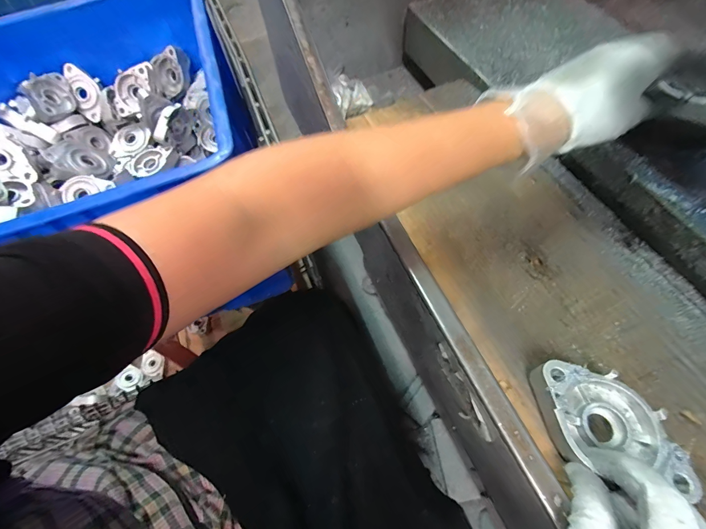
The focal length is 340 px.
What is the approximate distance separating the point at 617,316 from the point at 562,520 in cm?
16.1

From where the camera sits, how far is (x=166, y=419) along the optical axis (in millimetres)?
456

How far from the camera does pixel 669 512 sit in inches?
6.68

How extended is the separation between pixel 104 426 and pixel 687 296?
64.0cm

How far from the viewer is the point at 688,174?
0.302 metres

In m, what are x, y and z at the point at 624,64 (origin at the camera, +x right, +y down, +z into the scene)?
(0.192, -0.142, 0.240)

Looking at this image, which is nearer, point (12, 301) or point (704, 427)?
point (12, 301)

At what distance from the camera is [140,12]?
62.6cm

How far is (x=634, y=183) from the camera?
12.13 inches

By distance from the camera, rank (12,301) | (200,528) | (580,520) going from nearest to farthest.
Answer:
(12,301) → (580,520) → (200,528)

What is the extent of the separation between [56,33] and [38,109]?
163 millimetres

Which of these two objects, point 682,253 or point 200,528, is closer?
point 682,253

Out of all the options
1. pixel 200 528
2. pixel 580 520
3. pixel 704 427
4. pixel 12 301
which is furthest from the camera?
pixel 200 528

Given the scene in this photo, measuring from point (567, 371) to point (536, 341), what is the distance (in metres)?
0.039

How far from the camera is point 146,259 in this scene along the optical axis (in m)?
0.188

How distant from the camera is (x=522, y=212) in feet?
1.107

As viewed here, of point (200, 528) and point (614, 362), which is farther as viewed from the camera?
point (200, 528)

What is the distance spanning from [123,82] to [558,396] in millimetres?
813

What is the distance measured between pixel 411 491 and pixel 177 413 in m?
0.361

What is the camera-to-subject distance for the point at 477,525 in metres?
0.891

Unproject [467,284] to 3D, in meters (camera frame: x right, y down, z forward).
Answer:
(0.103, 0.018, 0.307)

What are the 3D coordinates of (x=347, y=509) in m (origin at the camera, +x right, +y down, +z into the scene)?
(-0.008, 0.332, 0.461)

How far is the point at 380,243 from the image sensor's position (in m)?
0.378
